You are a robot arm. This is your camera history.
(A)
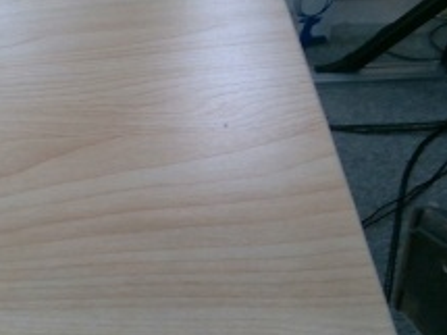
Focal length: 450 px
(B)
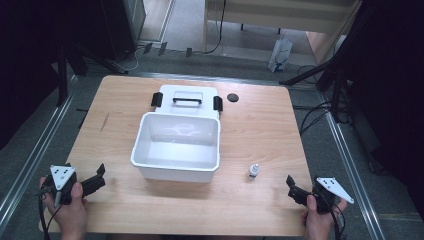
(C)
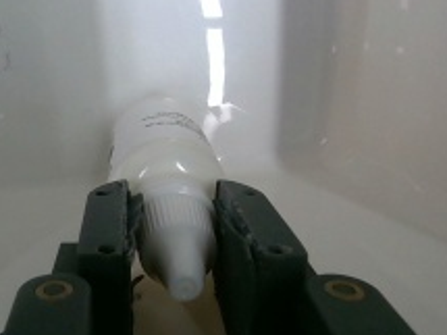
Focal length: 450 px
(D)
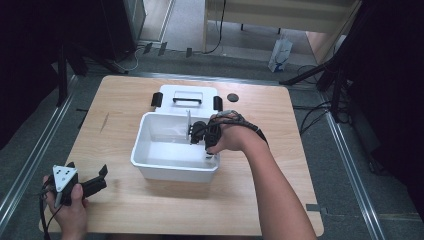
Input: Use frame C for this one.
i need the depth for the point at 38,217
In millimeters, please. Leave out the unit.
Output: 151
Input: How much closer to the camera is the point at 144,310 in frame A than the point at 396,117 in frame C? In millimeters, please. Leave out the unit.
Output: 31
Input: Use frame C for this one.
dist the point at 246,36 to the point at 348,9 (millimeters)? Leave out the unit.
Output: 36
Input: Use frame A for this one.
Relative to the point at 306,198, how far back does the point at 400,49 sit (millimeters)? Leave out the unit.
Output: 1183
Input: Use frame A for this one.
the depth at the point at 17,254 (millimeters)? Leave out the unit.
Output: 147
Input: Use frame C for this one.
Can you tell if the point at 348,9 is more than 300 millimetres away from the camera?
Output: no
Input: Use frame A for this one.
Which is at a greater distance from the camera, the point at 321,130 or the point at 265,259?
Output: point at 321,130
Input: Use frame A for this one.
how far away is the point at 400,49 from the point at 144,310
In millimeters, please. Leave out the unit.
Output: 1362
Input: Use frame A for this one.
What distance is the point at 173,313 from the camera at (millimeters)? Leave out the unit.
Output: 134
